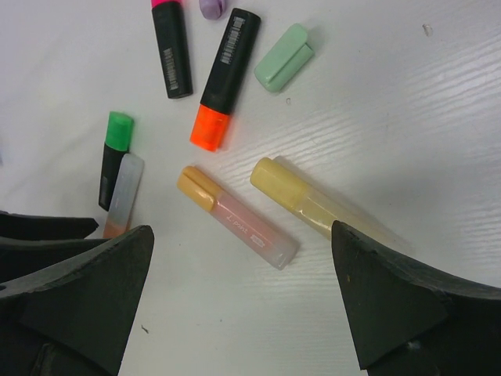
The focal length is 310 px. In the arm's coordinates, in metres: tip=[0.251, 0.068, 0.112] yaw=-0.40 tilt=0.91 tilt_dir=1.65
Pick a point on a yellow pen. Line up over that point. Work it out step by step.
Yellow pen: at (287, 189)
Spot straight below the gripper: (298, 209)
Gap right in the image ≈ -0.008 m
Gap up in the image ≈ 0.013 m
Image right, in the arm's axes = (cos(yaw), sin(yaw)) = (cos(-0.40), sin(-0.40)) = (0.921, -0.389)
Image up, in the arm's axes = (-sin(yaw), cos(yaw)) = (0.389, 0.921)
Move = gap right · image right + gap up · image up = -0.008 · (0.921, -0.389) + 0.013 · (0.389, 0.921) = (-0.002, 0.015) m
New position = tip + move = (0.251, 0.068) + (-0.002, 0.015) = (0.249, 0.083) m
Distance to move = √((-0.002)² + 0.015²) = 0.015 m
Lined up before the move (within 0.02 m)? 0.015 < 0.02, so yes
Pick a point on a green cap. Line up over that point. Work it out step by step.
Green cap: at (120, 124)
Spot straight below the gripper: (298, 209)
Gap right in the image ≈ -0.179 m
Gap up in the image ≈ 0.067 m
Image right, in the arm's axes = (cos(yaw), sin(yaw)) = (cos(-0.40), sin(-0.40)) = (0.921, -0.389)
Image up, in the arm's axes = (-sin(yaw), cos(yaw)) = (0.389, 0.921)
Move = gap right · image right + gap up · image up = -0.179 · (0.921, -0.389) + 0.067 · (0.389, 0.921) = (-0.139, 0.131) m
New position = tip + move = (0.251, 0.068) + (-0.139, 0.131) = (0.112, 0.199) m
Distance to move = √((-0.139)² + 0.131²) = 0.191 m
Lined up before the move (within 0.02 m)? 0.191 ≥ 0.02, so no
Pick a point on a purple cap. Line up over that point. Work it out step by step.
Purple cap: at (214, 13)
Spot straight below the gripper: (298, 209)
Gap right in the image ≈ -0.067 m
Gap up in the image ≈ 0.142 m
Image right, in the arm's axes = (cos(yaw), sin(yaw)) = (cos(-0.40), sin(-0.40)) = (0.921, -0.389)
Image up, in the arm's axes = (-sin(yaw), cos(yaw)) = (0.389, 0.921)
Move = gap right · image right + gap up · image up = -0.067 · (0.921, -0.389) + 0.142 · (0.389, 0.921) = (-0.006, 0.157) m
New position = tip + move = (0.251, 0.068) + (-0.006, 0.157) = (0.245, 0.225) m
Distance to move = √((-0.006)² + 0.157²) = 0.157 m
Lined up before the move (within 0.02 m)? 0.157 ≥ 0.02, so no
